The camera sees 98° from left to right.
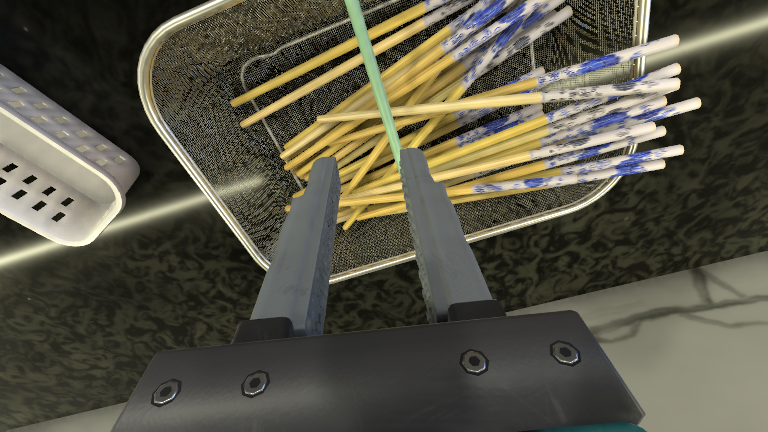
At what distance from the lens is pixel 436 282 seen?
0.087 metres

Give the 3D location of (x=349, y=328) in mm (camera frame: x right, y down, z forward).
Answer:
(-51, 166, 494)

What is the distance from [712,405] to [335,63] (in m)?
0.497

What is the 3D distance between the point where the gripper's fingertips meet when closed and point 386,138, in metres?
0.137

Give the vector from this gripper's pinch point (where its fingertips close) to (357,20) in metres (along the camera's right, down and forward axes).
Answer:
(-0.009, -0.092, 0.033)

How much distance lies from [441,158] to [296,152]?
5.41 inches

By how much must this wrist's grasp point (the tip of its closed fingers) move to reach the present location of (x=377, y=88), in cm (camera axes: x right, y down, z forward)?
(0.3, -6.0, 5.5)

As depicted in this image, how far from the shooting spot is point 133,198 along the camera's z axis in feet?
1.174

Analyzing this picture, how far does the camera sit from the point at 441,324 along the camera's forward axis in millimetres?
63

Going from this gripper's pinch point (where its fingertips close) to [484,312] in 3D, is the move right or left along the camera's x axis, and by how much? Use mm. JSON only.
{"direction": "right", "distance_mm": 30}

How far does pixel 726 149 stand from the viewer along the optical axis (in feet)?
1.186

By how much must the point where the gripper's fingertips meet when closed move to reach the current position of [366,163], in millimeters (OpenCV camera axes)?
(-9, -25, 142)

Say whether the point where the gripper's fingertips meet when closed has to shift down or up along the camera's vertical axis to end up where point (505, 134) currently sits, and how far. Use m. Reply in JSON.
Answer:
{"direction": "up", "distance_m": 0.041}

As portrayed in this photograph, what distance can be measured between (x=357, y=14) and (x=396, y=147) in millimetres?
87

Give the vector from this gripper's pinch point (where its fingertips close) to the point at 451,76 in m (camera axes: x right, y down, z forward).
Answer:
(0.063, -0.092, 0.111)

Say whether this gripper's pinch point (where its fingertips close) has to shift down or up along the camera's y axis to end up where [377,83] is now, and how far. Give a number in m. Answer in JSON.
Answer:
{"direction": "up", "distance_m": 0.063}

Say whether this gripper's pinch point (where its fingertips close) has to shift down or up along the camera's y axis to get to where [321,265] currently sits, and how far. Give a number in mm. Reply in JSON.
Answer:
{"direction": "down", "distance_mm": 39}

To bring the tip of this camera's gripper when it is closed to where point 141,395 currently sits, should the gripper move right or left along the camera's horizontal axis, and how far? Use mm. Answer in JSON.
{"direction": "left", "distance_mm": 34}

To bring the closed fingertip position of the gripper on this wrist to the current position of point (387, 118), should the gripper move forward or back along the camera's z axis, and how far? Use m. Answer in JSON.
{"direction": "forward", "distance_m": 0.067}

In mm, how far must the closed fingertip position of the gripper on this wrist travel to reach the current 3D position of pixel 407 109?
119
